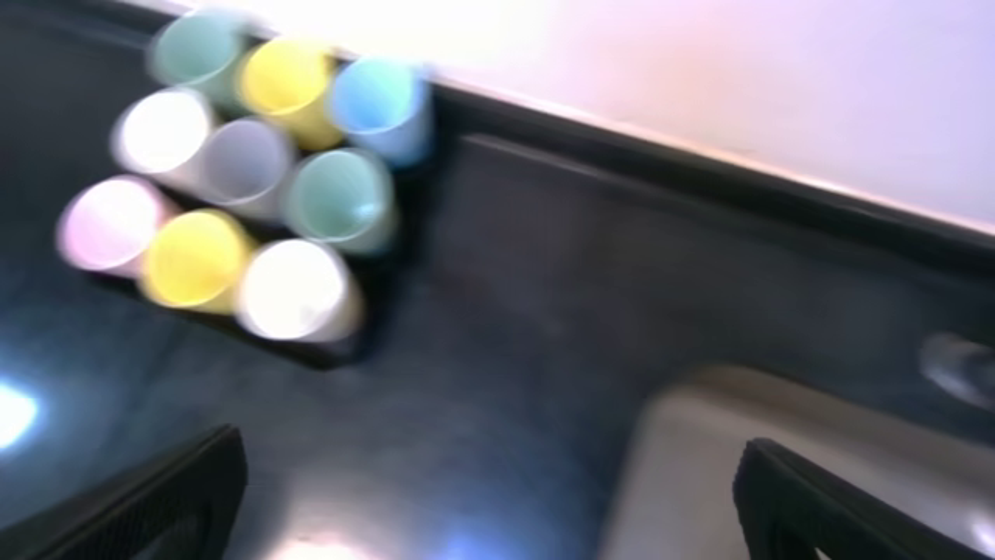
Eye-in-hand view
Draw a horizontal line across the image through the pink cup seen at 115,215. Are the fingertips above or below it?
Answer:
In the image, the fingertips are below the pink cup seen at 115,215.
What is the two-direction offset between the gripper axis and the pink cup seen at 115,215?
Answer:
Go 30.1 cm left and 6.5 cm down.
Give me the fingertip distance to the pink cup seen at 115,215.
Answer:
The pink cup seen at 115,215 is 42.5 cm away.
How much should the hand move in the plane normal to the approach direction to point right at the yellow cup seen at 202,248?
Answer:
It's 22.7 cm left and 8.4 cm down.
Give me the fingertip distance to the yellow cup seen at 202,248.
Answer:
The yellow cup seen at 202,248 is 36.6 cm away.
